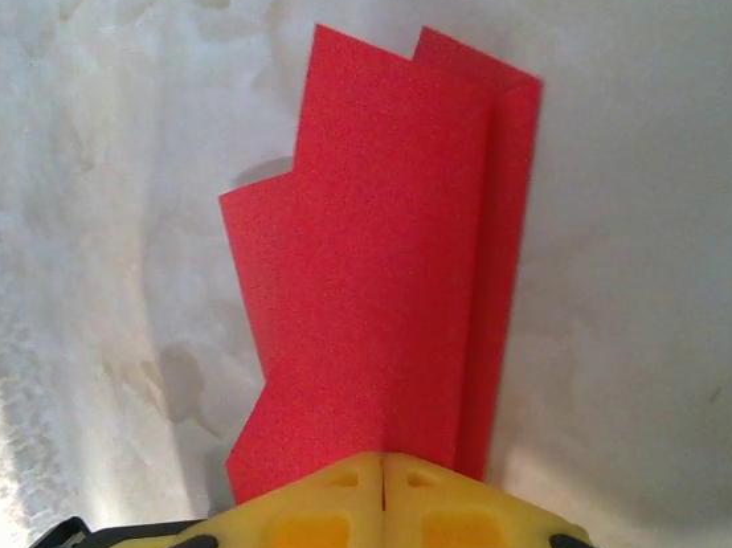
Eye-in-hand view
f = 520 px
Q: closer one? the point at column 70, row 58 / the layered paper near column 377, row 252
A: the layered paper near column 377, row 252
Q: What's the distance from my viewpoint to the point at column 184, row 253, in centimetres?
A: 14.0 centimetres
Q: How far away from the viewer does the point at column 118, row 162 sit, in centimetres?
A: 15.5 centimetres
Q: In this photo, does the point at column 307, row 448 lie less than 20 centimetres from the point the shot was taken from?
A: yep
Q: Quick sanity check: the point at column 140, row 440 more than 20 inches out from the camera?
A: nope
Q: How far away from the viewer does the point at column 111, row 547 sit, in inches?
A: 5.4 inches
